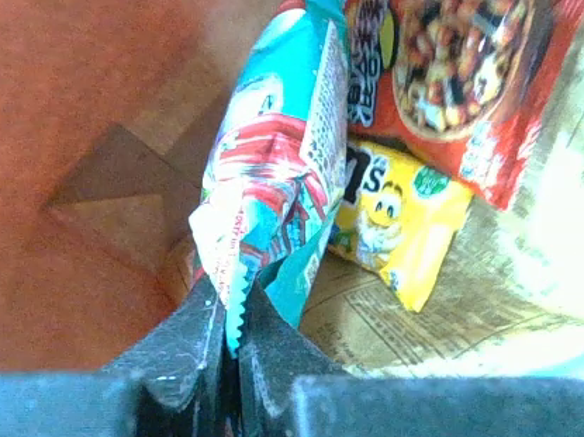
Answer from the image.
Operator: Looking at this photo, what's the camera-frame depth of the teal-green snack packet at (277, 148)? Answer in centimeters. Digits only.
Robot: 13.1
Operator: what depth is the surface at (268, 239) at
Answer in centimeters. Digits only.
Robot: 12.1
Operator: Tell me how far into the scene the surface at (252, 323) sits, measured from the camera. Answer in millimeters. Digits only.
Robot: 102
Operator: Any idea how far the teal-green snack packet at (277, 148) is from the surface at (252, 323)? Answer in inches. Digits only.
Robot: 1.8
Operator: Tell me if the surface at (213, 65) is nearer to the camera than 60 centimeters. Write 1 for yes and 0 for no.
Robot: 1
